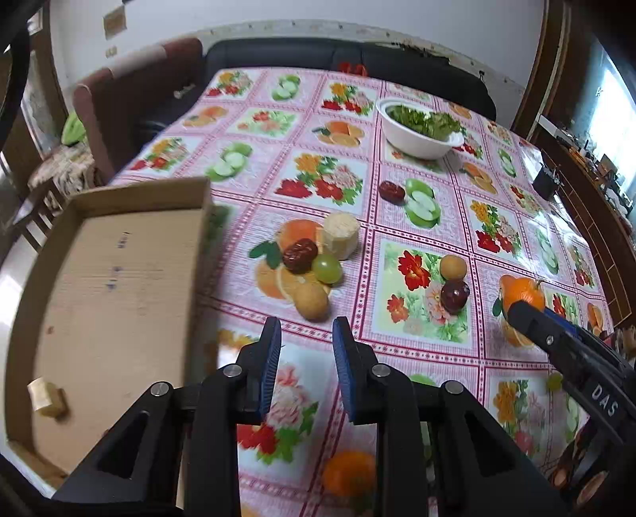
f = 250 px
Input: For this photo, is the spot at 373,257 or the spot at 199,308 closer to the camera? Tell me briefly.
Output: It's the spot at 199,308.
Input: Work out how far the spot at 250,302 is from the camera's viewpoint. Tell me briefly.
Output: It's about 18.9 centimetres away.
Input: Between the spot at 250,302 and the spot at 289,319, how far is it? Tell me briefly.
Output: Straight line: 3.4 centimetres.
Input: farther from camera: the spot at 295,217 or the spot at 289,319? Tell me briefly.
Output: That would be the spot at 295,217.
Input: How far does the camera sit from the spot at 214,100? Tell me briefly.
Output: That's 39.2 centimetres.
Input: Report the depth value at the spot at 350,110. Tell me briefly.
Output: About 38.3 centimetres.
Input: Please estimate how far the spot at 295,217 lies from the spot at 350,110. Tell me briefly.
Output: Close to 28.5 centimetres.
